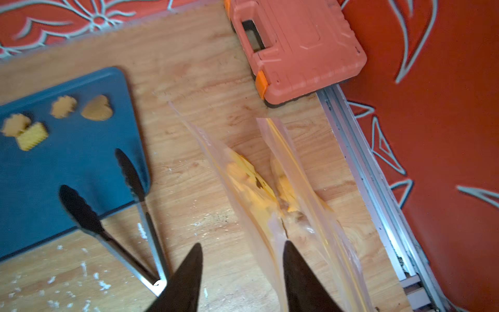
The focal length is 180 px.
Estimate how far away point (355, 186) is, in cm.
30.8
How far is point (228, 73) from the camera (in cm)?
36.6
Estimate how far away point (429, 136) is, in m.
0.251
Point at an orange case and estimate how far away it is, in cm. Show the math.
Location: (296, 46)
Edge pixels: (246, 55), (343, 16)
Size in pixels = sqrt((343 - 246)^2 + (55 - 16)^2) = 105 px
Actual size: about 20.2 cm
Depth = focal length * actual size / size in pixels = 180 * 20.2 / 105 = 34.6 cm
